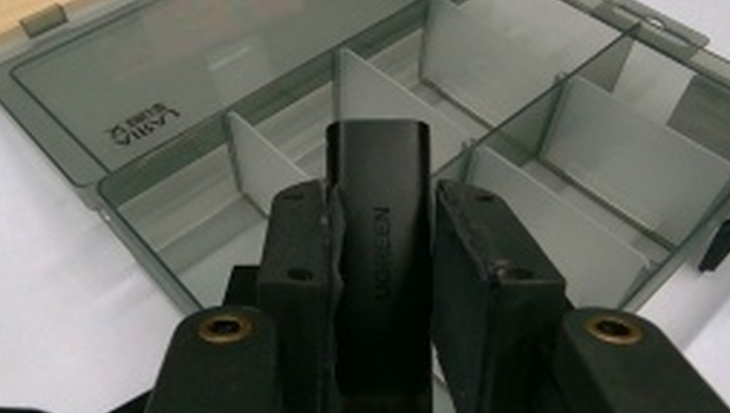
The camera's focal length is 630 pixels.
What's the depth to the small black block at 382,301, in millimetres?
94
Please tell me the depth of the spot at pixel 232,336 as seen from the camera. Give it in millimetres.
69
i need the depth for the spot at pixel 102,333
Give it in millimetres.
199
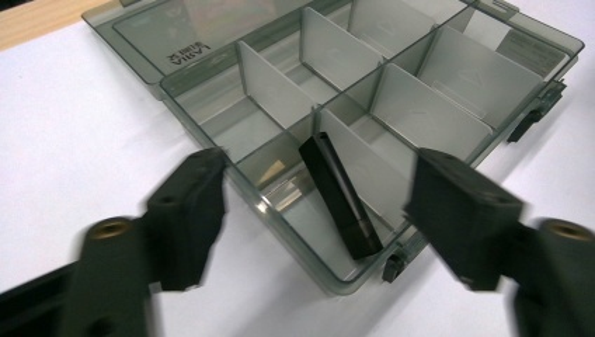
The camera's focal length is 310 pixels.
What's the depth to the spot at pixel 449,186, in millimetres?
77
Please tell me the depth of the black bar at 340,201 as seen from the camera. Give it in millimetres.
141
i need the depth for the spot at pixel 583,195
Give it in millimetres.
167
